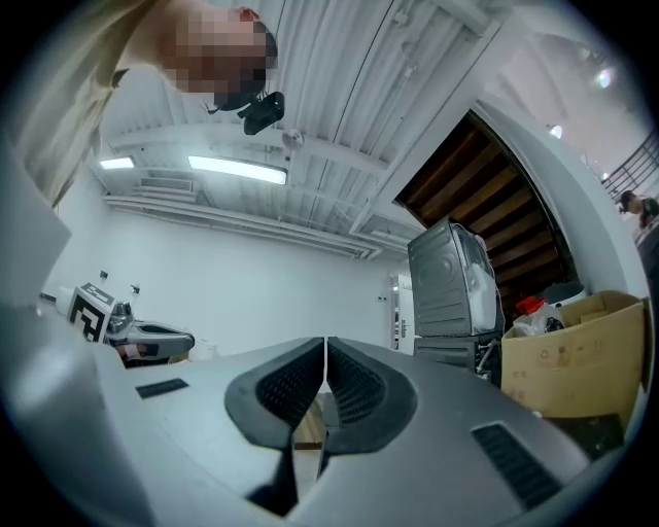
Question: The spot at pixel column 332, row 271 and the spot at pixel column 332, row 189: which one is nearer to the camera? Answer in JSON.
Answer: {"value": "spot at pixel column 332, row 189"}

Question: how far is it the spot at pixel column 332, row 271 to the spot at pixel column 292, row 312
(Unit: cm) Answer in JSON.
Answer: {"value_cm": 94}

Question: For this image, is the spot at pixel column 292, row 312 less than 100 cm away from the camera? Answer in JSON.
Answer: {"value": false}

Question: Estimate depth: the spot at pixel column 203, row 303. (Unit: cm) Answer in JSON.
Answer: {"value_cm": 196}

